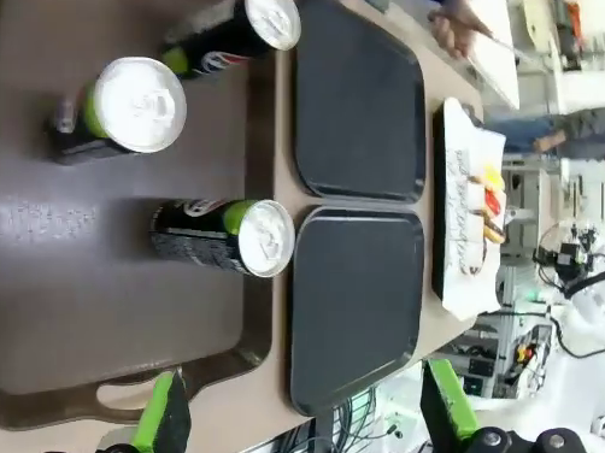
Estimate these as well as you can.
Question: camera to the drinks at pixel (227, 234) distance pls
Round it.
Answer: 28 cm

Question: What's the distance from my viewpoint to the point at (477, 334)? Round it.
Answer: 247 cm

Question: what is distance of the point at (544, 188) to the camera
Round it.
Answer: 231 cm

Question: Need the farther of the point at (348, 245) and the point at (4, 436) from the camera.
Answer: The point at (348, 245)

Question: From where this photo was taken, how far away is the point at (350, 147)? Round it.
Answer: 56 cm

Question: Could you estimate how far the point at (4, 24) is from the camera? Round it.
Answer: 24 cm

